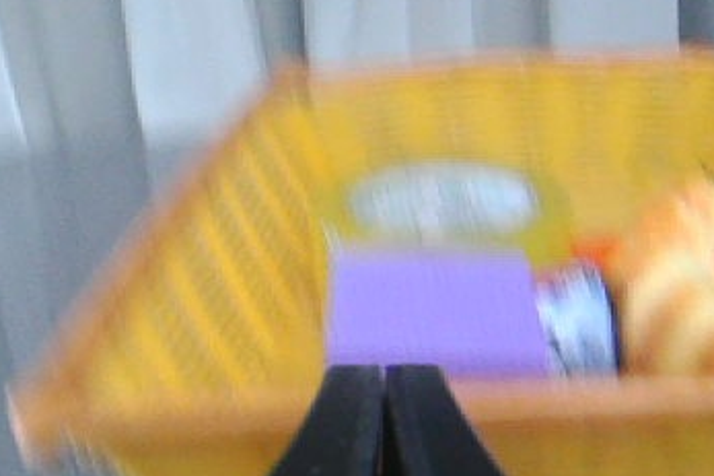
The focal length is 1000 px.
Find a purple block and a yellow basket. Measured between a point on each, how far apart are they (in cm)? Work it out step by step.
Purple block: at (451, 310), depth: about 28.3 cm
Yellow basket: at (180, 376), depth: about 31.5 cm
Gap in the image plane: about 8.7 cm
Depth gap = 31.5 - 28.3 = 3.2 cm
Distance = sqrt(gap in the image plane^2 + depth gap^2) = sqrt(8.7^2 + 3.2^2) = 9.3 cm
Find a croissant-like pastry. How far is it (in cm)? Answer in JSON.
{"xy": [688, 324], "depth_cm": 30.5}
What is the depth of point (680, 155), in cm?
56.3
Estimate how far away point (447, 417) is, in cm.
9.8
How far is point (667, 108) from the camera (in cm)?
57.0
